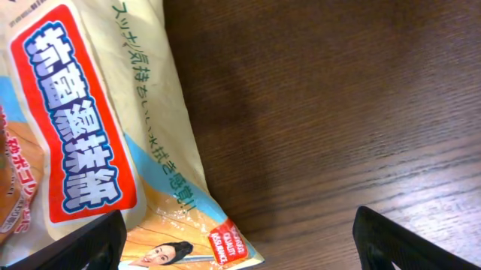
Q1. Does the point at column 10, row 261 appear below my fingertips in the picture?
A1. yes

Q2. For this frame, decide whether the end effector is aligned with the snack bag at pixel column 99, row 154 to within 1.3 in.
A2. no

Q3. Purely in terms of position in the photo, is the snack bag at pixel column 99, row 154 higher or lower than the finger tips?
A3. higher

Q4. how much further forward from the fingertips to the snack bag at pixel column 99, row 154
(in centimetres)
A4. 1.9 cm

